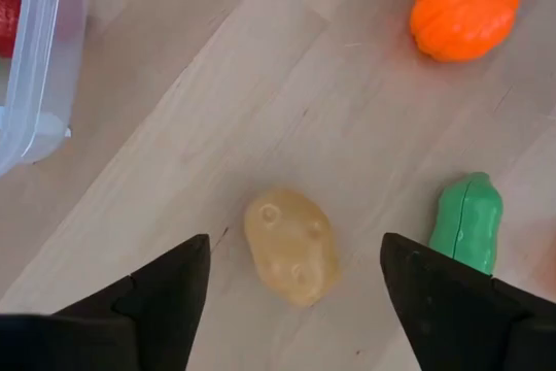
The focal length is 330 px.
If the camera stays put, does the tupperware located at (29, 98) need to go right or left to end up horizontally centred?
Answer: right
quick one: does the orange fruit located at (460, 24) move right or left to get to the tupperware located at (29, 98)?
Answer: left
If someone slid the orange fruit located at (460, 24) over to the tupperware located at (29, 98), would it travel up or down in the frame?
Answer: down
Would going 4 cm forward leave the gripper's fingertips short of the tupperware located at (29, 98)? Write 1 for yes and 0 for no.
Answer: 0
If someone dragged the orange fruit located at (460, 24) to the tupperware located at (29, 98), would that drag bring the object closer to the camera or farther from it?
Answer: closer
